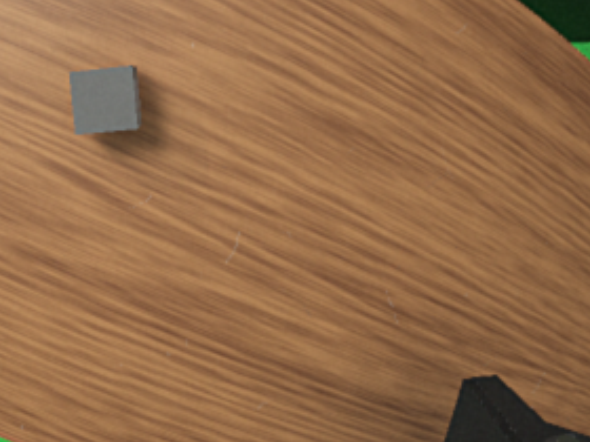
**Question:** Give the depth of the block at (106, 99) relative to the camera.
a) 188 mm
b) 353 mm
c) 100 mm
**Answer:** b) 353 mm

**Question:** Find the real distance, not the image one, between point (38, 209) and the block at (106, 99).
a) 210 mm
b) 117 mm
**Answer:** b) 117 mm

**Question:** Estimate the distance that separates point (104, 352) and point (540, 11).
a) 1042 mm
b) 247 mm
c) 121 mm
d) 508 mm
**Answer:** a) 1042 mm

